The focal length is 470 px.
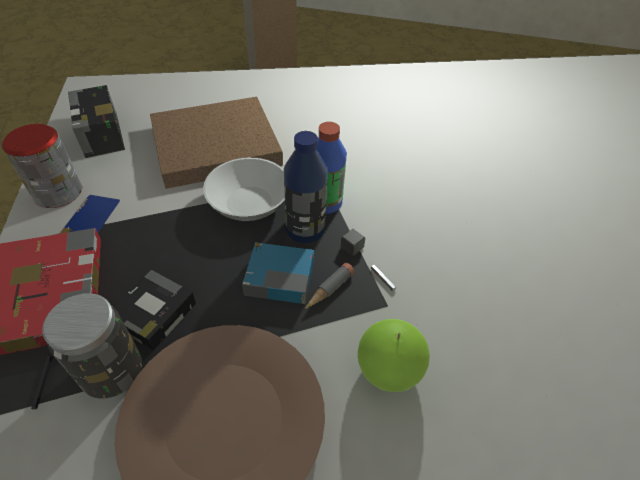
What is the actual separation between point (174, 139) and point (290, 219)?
283 millimetres

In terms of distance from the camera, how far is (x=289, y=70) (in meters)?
1.028

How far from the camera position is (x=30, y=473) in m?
0.484

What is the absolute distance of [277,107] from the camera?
3.061ft

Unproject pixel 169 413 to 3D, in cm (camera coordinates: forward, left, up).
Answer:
(52.4, 16.8, -19.3)

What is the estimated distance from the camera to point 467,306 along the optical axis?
63.4 centimetres

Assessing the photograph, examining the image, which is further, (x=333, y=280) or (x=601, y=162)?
(x=601, y=162)

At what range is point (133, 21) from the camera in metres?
3.161

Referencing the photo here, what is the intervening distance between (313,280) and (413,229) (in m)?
0.184

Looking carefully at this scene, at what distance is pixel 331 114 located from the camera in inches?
36.31

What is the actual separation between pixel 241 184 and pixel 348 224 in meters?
0.189

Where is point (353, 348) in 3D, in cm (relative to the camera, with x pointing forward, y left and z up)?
(58.8, -4.2, -13.6)

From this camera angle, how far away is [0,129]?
234.3 centimetres

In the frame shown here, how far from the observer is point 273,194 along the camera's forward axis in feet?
2.477

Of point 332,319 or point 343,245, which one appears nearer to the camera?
point 332,319

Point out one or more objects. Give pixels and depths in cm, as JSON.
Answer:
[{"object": "bottle", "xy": [305, 190], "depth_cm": 62.0}, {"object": "can", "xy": [42, 165], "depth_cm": 67.2}]

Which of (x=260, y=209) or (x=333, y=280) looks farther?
(x=260, y=209)

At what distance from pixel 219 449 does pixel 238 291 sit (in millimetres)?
207
